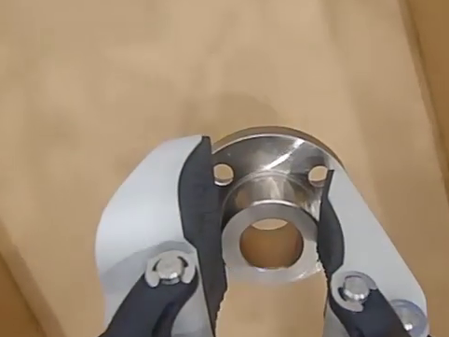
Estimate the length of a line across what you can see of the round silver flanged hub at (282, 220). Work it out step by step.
Actual size ~ 4.7 cm
Edges: (272, 127), (289, 282)
Size in the image = sqrt((289 - 272)**2 + (282 - 127)**2) = 156 px
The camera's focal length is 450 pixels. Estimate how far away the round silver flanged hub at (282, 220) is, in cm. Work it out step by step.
Distance = focal length * actual size / size in the image = 450 * 4.7 / 156 = 13.6 cm
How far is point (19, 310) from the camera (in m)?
0.187
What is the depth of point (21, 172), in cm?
18.8
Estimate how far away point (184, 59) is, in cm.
18.1
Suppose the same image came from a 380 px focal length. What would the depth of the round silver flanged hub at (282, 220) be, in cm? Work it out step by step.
Distance = focal length * actual size / size in the image = 380 * 4.7 / 156 = 11.4 cm
